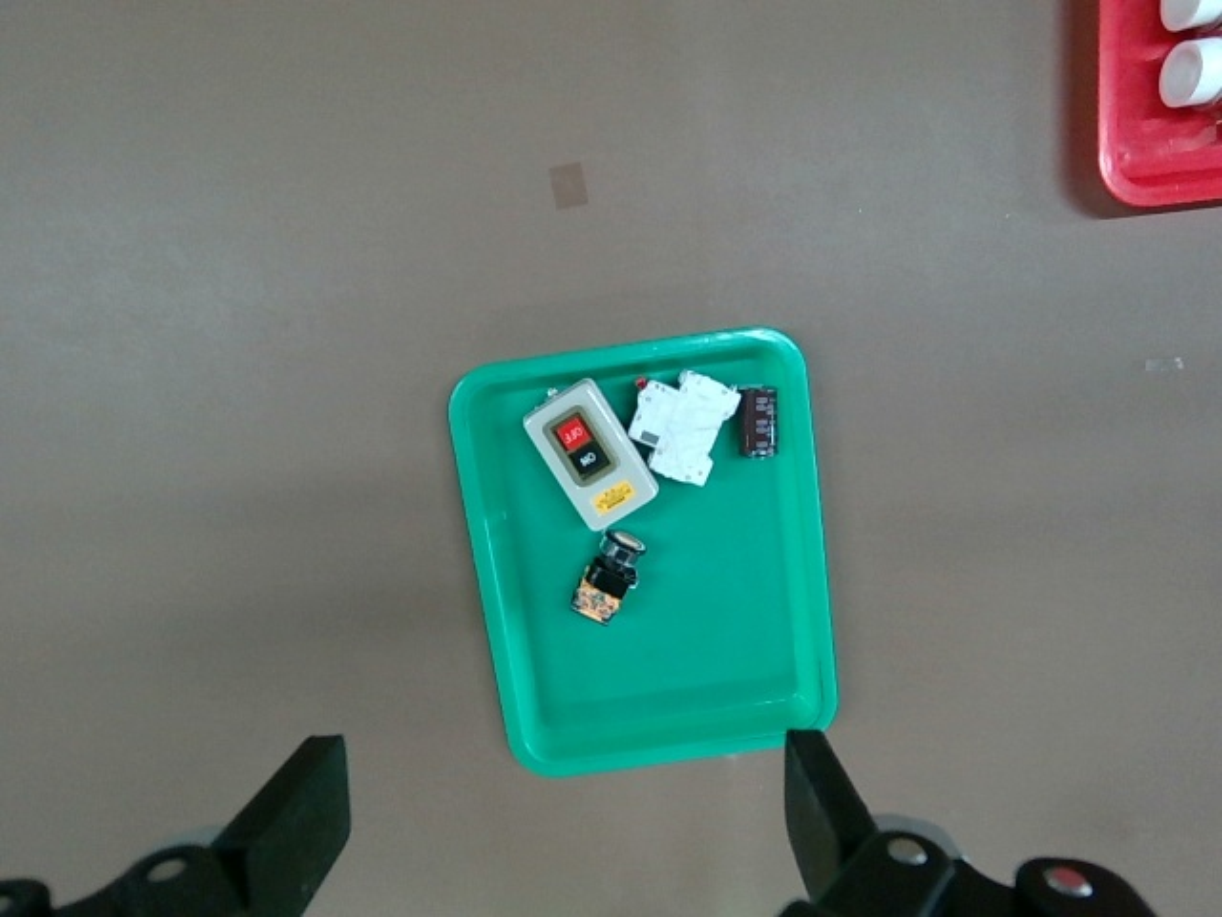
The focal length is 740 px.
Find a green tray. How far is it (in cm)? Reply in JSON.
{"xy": [715, 660], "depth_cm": 60.6}
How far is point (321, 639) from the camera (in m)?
0.602
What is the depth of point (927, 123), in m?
0.539
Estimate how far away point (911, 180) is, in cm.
54.6
